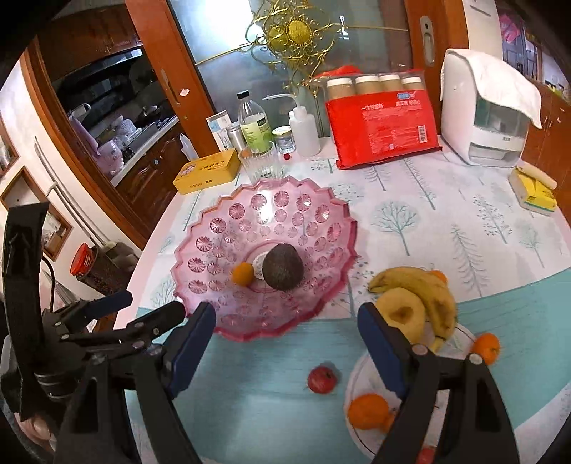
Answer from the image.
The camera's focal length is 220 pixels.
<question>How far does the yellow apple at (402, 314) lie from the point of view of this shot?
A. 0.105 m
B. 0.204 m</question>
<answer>B</answer>
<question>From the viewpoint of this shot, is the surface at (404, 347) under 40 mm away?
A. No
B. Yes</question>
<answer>A</answer>
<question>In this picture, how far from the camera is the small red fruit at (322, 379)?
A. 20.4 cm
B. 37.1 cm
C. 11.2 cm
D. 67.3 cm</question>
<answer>A</answer>
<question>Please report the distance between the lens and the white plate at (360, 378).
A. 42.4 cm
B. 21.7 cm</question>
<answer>B</answer>
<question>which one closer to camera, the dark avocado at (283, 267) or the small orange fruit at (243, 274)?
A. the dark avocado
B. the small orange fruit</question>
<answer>A</answer>
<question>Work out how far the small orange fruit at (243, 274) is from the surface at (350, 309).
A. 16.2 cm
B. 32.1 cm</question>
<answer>A</answer>
